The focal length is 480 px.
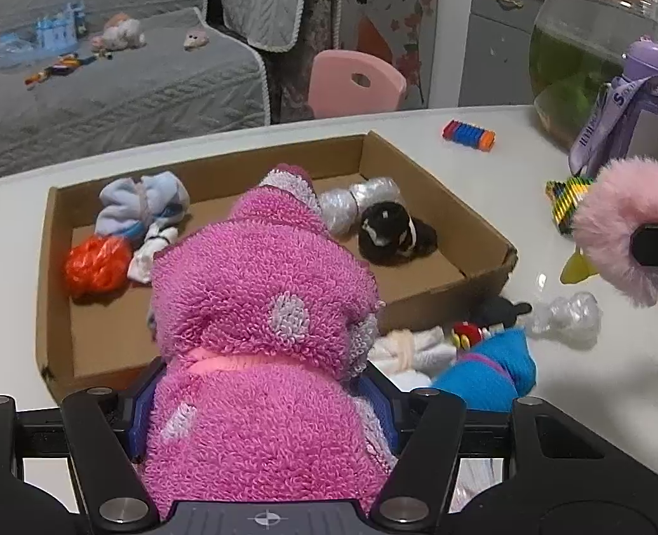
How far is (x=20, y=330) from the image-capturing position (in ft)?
0.989

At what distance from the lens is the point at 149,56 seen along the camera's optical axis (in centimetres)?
110.7

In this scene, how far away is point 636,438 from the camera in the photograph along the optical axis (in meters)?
0.264

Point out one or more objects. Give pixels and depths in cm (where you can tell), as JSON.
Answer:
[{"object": "cardboard box", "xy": [479, 227], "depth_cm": 36.1}, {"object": "purple bottle", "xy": [650, 107], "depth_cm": 38.0}, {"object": "fish bowl", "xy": [618, 51]}]

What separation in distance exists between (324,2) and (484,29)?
1.824 feet

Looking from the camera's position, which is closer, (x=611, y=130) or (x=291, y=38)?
(x=611, y=130)

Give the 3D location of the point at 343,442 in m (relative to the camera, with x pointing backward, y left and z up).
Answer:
(-0.103, -0.004, -0.039)

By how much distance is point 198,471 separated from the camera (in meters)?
0.094

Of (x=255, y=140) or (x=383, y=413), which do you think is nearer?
(x=383, y=413)

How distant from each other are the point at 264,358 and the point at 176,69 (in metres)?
1.130

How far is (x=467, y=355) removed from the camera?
271 mm

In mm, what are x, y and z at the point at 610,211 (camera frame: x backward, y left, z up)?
(-187, -128, 24)

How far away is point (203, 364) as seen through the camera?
4.63 inches

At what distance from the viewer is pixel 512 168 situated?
55.6 cm

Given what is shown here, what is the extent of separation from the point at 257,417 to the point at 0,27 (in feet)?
5.427

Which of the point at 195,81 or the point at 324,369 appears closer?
the point at 324,369

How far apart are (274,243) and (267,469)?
66mm

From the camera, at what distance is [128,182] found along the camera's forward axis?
0.361 metres
